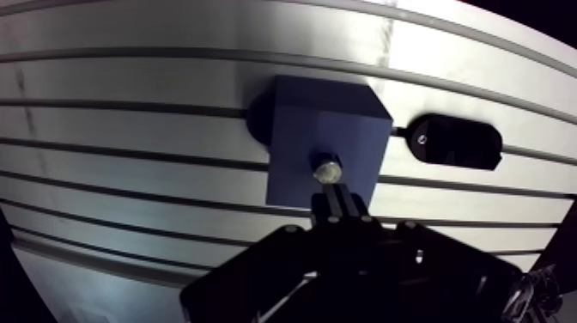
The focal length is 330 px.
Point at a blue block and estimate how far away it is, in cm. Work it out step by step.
Location: (331, 119)
Endpoints: (271, 140), (385, 148)
Size in the image = √((385 - 271)² + (148 - 140)²) = 114 px
Real size ≈ 7.3 cm
Distance from the camera = focal length × real size / size in the image = 330 × 7.3 / 114 = 21.1 cm
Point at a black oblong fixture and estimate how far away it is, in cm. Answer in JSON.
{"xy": [449, 140], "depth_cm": 25.5}
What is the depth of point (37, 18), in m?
0.223
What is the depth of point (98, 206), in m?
0.334
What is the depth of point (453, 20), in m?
0.218
